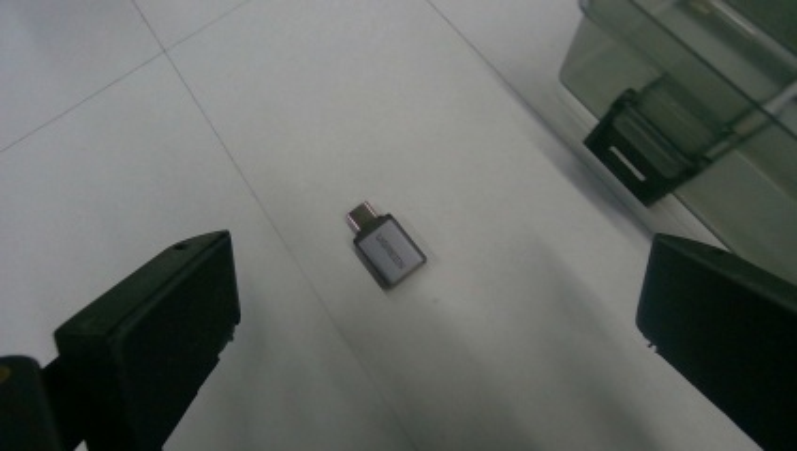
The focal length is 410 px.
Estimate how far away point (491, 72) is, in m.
0.141
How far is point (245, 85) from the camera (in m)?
0.149
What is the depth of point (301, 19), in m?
0.155
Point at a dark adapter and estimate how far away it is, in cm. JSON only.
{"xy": [391, 254], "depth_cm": 12.0}
